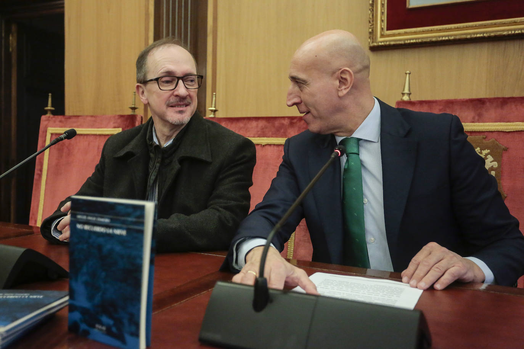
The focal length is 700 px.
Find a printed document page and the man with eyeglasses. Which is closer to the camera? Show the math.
Printed document page: pixel (365, 289), depth ≈ 126.0 cm
Man with eyeglasses: pixel (172, 160), depth ≈ 200.7 cm
Compare the depths: 126.0 < 200.7
Answer: printed document page
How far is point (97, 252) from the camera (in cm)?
103.9
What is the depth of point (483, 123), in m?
1.947
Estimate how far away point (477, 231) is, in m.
1.636
